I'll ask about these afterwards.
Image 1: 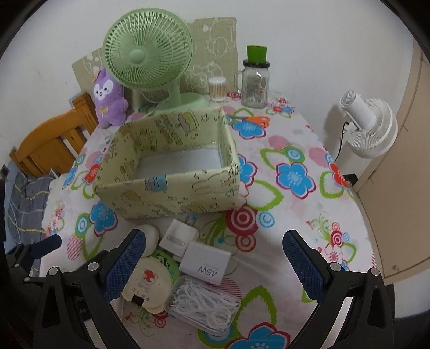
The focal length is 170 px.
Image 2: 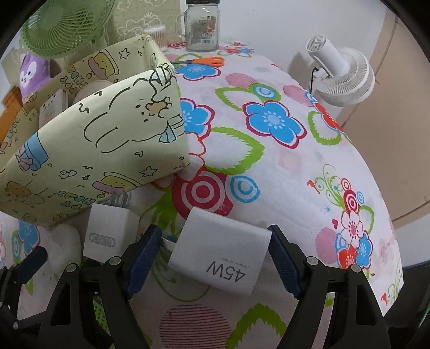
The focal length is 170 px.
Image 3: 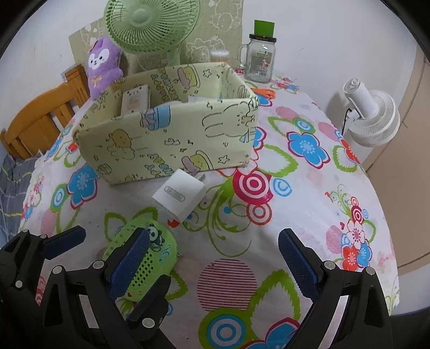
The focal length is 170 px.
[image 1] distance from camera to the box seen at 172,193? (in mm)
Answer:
200 millimetres.
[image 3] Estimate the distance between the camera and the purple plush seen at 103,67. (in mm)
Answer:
314 millimetres.
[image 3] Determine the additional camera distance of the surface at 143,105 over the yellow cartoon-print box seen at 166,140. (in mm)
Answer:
55 millimetres.
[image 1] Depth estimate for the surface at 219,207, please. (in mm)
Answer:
240 millimetres.
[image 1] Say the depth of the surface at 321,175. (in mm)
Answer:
283 millimetres.
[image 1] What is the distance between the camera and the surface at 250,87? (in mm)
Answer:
391 millimetres.
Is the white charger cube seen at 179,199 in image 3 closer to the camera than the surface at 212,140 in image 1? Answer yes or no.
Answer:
Yes.
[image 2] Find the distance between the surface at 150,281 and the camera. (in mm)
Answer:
109 millimetres.
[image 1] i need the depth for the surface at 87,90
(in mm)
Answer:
427 millimetres.
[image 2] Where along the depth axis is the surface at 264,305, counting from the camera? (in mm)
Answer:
101 millimetres.
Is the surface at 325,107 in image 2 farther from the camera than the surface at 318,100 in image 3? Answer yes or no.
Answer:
Yes.
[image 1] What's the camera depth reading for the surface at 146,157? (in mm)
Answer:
333 millimetres.
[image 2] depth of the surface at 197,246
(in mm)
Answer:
97 millimetres.
